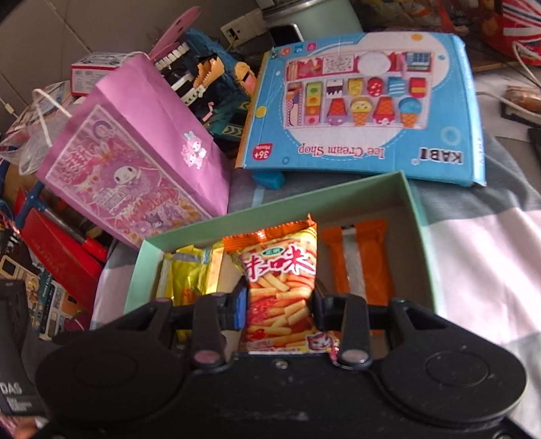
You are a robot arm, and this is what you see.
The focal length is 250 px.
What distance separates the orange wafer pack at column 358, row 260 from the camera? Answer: 22.3 centimetres
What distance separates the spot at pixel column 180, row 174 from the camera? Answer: 30.7 centimetres
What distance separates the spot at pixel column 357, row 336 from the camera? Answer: 6.4 centimetres
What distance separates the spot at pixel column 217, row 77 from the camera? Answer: 48.2 centimetres
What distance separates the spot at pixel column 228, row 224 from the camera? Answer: 30.7 centimetres
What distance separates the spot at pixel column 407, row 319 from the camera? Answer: 7.1 centimetres
